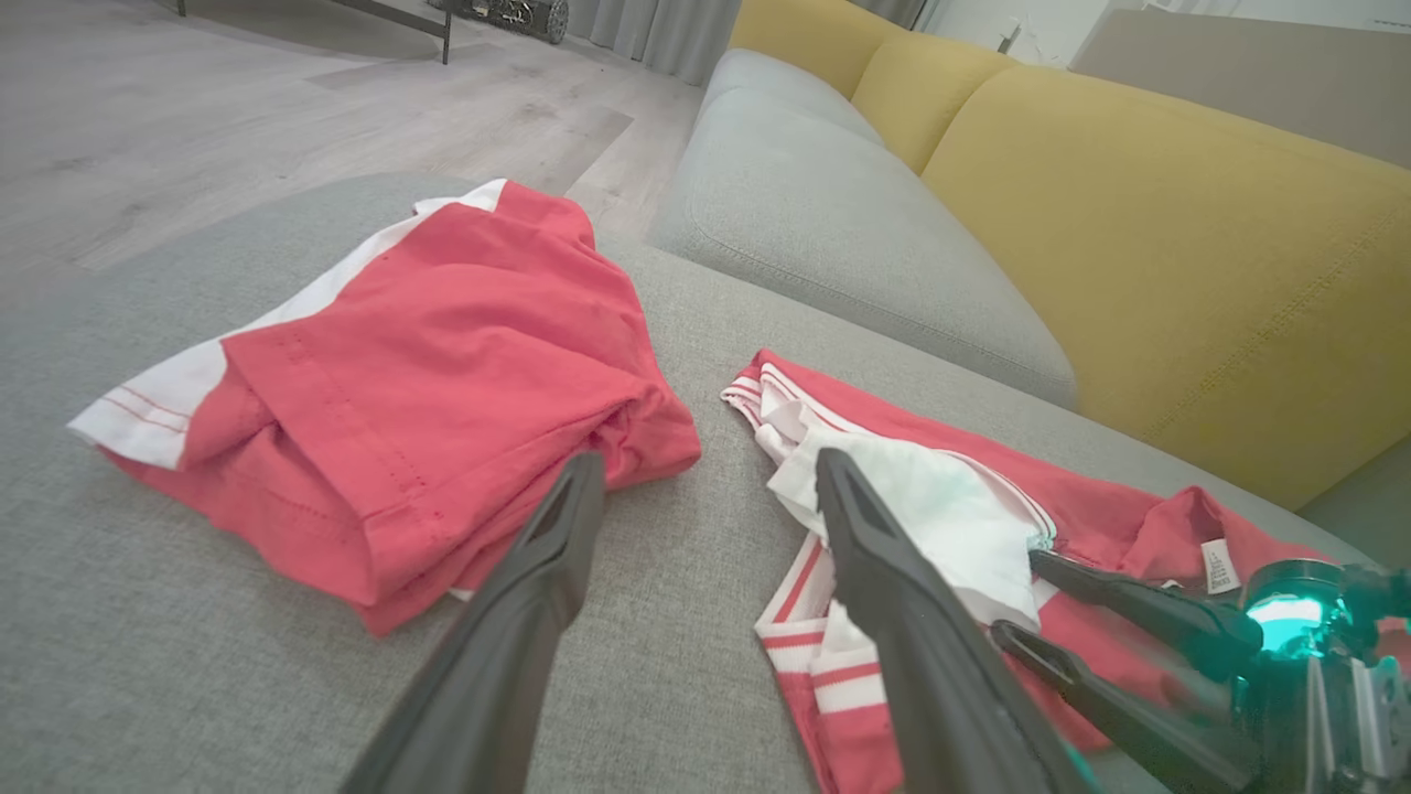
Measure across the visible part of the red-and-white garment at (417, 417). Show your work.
Real size ≈ 18.4 cm
Opposite edges: (231, 531), (632, 286)
Size in the image = sqrt((632 - 231)^2 + (531 - 286)^2) = 470 px
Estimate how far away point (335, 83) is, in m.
1.358
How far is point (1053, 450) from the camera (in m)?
0.360
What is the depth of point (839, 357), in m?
0.359
